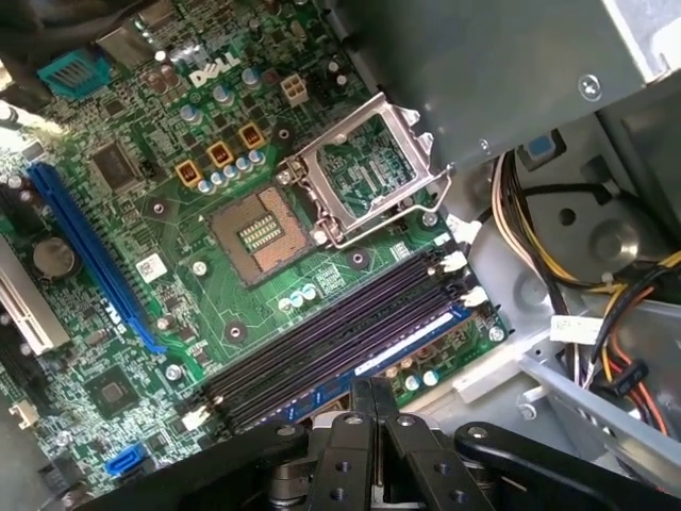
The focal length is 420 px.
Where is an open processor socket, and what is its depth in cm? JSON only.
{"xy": [261, 228], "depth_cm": 21.6}
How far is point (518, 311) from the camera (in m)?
0.24
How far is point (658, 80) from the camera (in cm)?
8.0
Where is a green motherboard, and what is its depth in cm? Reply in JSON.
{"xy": [161, 352], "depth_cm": 21.7}
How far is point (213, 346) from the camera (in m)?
0.22
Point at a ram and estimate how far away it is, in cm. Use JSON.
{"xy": [410, 343], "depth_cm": 19.5}
